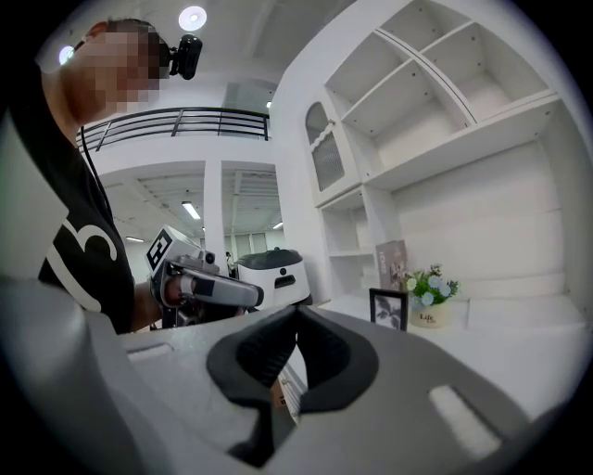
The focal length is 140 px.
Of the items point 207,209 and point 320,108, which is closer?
point 320,108

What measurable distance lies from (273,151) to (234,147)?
598 millimetres

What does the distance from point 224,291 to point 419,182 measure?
2.498ft

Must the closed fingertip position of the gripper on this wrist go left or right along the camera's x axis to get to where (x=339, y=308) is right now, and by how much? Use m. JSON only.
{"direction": "right", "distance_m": 0.202}

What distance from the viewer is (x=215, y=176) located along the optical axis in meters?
1.546

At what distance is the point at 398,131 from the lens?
491mm

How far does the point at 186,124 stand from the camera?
5.153 feet

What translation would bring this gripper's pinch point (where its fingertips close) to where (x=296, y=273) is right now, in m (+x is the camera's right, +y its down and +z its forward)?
(0.005, 0.227, 0.953)

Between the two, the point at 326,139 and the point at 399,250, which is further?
the point at 326,139

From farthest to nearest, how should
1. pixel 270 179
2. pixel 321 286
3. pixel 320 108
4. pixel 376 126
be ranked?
pixel 270 179 → pixel 321 286 → pixel 320 108 → pixel 376 126

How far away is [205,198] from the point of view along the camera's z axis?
4.795 feet

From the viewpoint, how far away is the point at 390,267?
42.6cm

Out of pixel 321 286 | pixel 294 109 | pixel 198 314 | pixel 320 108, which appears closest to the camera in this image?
pixel 198 314

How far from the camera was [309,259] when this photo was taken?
4.451 ft

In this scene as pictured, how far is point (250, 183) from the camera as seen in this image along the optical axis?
2.780 metres

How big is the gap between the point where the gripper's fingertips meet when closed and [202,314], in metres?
0.136

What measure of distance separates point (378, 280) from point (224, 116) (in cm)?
310.9

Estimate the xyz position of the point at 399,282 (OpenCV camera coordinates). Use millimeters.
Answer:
(386, 171, 444)

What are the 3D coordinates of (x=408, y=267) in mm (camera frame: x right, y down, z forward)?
(461, 128, 486)

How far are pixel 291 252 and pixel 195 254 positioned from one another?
3.034ft

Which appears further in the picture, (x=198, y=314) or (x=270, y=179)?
(x=270, y=179)

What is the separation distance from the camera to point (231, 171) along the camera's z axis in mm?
2081

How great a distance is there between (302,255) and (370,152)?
1.121 m

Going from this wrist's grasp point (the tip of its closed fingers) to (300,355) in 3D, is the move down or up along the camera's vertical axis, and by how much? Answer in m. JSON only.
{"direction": "down", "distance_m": 0.286}

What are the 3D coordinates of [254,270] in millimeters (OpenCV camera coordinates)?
(-298, 233, 934)

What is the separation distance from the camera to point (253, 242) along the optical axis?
3.948m

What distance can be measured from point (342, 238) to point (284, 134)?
165.2 cm
